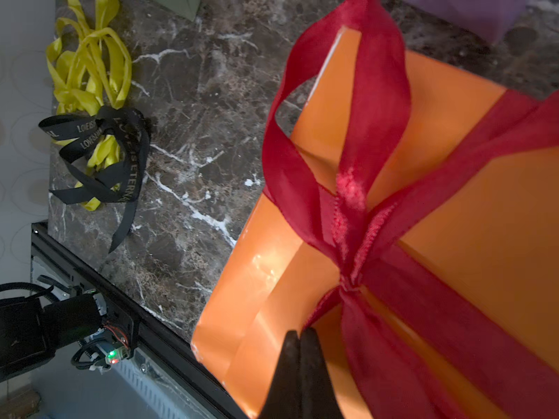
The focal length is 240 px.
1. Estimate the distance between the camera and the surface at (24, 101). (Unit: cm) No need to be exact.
52 centimeters
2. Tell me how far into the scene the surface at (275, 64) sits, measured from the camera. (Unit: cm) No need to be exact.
23 centimeters
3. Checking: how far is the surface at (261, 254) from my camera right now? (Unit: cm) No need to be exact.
11 centimeters
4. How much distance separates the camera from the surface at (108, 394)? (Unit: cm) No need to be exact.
44 centimeters
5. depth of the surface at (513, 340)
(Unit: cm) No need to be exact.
7 centimeters
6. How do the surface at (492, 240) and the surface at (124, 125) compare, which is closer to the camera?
the surface at (492, 240)
